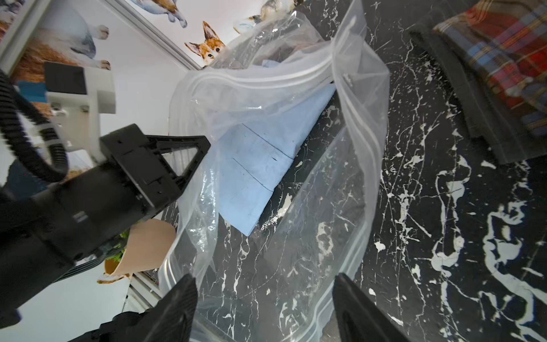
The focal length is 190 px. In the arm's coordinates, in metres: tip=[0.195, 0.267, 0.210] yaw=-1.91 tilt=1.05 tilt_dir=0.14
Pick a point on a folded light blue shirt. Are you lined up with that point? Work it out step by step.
Folded light blue shirt: at (260, 160)
Where the gripper would land if it went straight down: (366, 272)
Gap right in the image: about -0.127 m
Gap up in the image: about 0.161 m
Image right, in the arm's axes = (cos(yaw), sin(yaw)) = (cos(-1.91), sin(-1.91)) = (-0.333, -0.943)
Image up, in the arm's axes = (-sin(yaw), cos(yaw)) = (0.943, -0.333)
Move = gap right * image right + gap up * image up = -0.127 * (-0.333, -0.943) + 0.161 * (0.943, -0.333) = (0.194, 0.066) m
Target = tip + move = (0.195, 0.267) + (0.194, 0.066) = (0.389, 0.333) m
Distance to move = sqrt(0.194^2 + 0.066^2) = 0.205 m
Lined up (within 0.02 m)? 0.205 >= 0.02, so no
